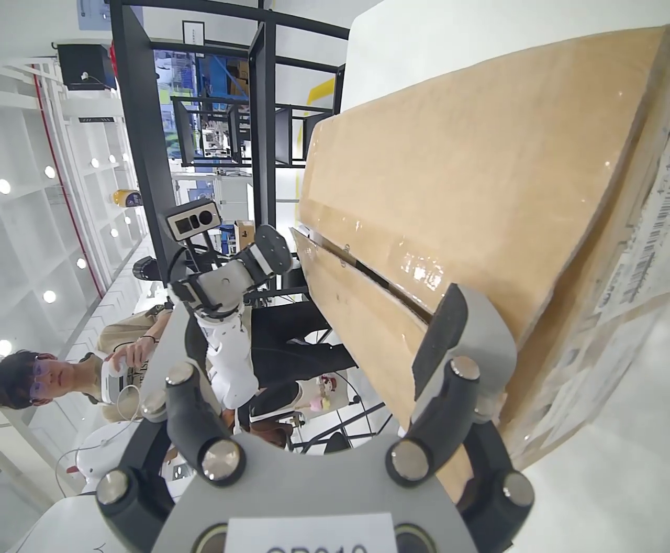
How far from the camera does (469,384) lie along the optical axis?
0.226ft

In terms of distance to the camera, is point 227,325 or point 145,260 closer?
point 227,325

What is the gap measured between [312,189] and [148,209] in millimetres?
598

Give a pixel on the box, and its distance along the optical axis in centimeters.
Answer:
(471,173), 10.6 centimeters

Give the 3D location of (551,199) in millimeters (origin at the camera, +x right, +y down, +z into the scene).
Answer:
(74, -26, 79)

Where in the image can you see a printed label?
(627, 272)

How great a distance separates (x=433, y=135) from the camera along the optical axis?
0.12 m

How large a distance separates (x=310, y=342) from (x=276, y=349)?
195 millimetres

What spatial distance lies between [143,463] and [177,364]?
2.6 cm

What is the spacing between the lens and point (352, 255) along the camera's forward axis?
20.7 centimetres

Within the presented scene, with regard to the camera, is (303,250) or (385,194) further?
(303,250)

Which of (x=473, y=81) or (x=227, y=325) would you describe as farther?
(x=227, y=325)

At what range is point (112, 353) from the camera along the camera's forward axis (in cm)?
83.7

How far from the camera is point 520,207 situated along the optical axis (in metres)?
0.09

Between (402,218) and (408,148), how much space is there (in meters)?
0.04

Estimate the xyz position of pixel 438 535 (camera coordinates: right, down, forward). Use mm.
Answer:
(21, 48, 46)

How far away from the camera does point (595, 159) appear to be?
67mm

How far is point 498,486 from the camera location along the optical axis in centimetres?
6.2

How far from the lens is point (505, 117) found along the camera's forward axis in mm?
91
